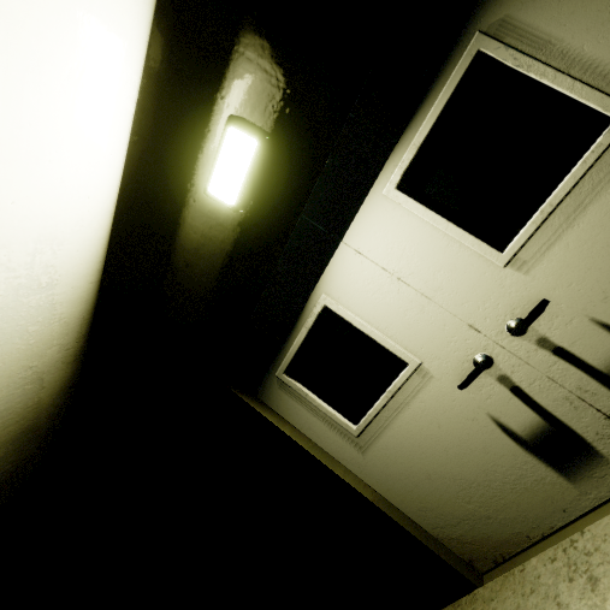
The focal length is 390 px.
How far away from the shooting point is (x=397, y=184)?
2.25 metres

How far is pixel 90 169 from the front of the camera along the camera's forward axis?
7.30 ft

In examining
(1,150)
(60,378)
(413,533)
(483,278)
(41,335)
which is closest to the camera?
(1,150)

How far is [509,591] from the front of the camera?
2404 millimetres

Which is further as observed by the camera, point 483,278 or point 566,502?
point 566,502

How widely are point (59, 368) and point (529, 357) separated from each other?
334cm

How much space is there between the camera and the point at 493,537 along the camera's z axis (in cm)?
264

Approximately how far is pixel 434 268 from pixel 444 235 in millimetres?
197

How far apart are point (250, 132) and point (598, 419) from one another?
2.53 m

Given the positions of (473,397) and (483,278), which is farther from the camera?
(473,397)

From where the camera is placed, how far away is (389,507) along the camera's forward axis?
2879 mm

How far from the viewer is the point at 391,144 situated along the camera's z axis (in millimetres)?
2218

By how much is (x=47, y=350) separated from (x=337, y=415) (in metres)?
2.21

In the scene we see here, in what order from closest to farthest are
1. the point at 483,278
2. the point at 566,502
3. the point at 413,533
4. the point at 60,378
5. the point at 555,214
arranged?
the point at 555,214 < the point at 483,278 < the point at 566,502 < the point at 413,533 < the point at 60,378

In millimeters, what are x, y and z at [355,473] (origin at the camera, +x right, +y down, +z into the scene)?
(398, 1335, 2975)

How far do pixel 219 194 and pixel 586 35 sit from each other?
6.23 ft

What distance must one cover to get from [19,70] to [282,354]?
215 centimetres

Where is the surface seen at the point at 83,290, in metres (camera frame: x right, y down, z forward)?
(-1.60, -0.10, 2.72)

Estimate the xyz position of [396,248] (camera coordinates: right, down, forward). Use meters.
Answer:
(0.54, -0.33, 2.36)

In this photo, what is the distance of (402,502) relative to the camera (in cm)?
287

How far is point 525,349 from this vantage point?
2.22 meters

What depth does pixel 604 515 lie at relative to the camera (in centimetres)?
223

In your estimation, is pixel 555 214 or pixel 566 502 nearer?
pixel 555 214
